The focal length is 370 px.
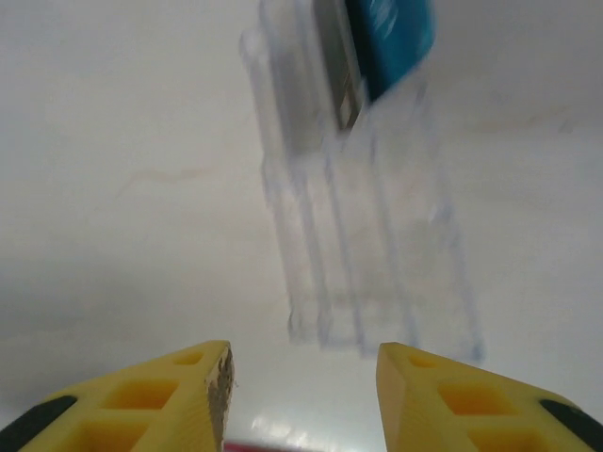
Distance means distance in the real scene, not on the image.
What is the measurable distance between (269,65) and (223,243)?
13.2 cm

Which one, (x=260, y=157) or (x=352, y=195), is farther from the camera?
(x=260, y=157)

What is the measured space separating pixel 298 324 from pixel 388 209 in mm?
97

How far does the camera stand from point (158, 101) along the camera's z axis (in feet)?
0.967

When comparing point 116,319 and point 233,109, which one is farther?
point 116,319

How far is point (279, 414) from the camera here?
25.3 cm

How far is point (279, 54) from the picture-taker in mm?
261

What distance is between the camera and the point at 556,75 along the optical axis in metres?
0.208

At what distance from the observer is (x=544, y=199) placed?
0.208 meters

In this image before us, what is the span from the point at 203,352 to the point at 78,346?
29.3 centimetres

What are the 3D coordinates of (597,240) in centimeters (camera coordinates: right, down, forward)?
(16.2, 0.8, 19.9)

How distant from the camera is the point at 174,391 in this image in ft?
0.223

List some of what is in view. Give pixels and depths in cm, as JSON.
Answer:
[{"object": "credit cards", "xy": [391, 32], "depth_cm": 14.5}]

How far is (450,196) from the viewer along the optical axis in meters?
0.223

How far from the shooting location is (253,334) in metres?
0.261

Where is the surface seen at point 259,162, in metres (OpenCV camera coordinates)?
(-0.029, -0.045, 0.264)

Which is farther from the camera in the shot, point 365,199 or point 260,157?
point 260,157

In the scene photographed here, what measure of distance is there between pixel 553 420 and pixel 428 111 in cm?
20.3
